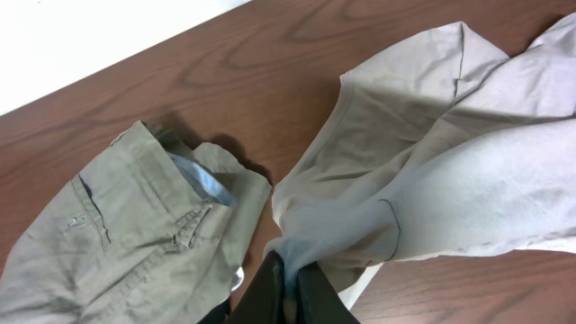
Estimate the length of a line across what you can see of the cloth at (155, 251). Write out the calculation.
Real size ~ 24.7 cm
Opposite edges: (44, 209), (232, 281)
Size in pixels = sqrt((232 - 44)**2 + (281 - 209)**2) = 201 px
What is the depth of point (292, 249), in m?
0.089
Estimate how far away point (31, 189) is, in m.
0.526
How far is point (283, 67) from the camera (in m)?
0.458
